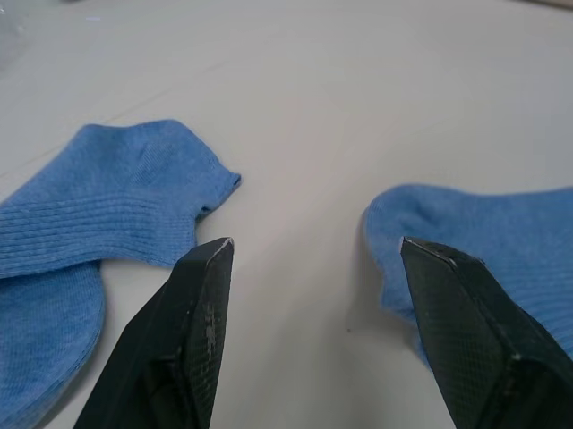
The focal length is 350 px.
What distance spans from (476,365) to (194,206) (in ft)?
0.45

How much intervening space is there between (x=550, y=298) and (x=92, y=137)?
0.768 feet

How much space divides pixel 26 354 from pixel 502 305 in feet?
0.50

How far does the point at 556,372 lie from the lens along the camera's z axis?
0.05 meters

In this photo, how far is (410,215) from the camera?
0.551 ft

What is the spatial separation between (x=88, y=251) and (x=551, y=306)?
0.632 feet

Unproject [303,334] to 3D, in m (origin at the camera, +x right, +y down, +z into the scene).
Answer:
(0.008, 0.047, 0.138)

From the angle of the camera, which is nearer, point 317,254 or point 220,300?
point 220,300

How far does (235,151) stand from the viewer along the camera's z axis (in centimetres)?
20.5

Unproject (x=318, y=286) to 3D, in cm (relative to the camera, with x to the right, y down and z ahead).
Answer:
(1.4, 3.1, 15.2)

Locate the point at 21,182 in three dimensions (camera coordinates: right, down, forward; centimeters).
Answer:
(-14.5, -1.7, 19.3)

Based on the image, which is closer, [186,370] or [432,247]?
[186,370]

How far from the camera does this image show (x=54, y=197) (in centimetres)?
16.7

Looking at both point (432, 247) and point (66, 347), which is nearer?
point (432, 247)

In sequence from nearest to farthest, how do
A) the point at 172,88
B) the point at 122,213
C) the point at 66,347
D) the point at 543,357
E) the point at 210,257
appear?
the point at 543,357 → the point at 210,257 → the point at 66,347 → the point at 122,213 → the point at 172,88

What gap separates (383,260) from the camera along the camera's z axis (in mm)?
151

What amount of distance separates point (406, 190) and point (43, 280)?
0.549ft

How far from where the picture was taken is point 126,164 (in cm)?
18.9

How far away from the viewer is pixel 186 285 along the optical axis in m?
0.07

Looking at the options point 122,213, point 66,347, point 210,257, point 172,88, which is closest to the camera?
point 210,257

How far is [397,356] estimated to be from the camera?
130 mm

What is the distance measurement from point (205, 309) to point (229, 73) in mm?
226

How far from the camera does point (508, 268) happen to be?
0.15 metres
